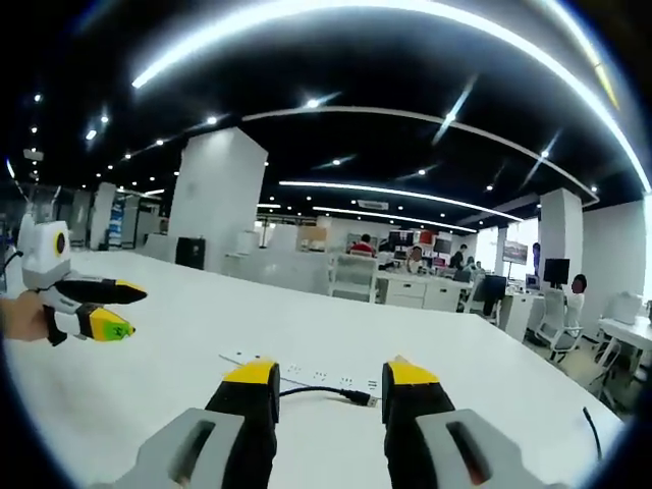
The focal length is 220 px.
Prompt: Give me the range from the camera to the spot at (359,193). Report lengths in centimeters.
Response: Estimated at 481.6 cm.

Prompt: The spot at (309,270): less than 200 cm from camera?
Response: Yes

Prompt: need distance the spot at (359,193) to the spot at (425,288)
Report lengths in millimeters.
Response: I get 3316 mm.

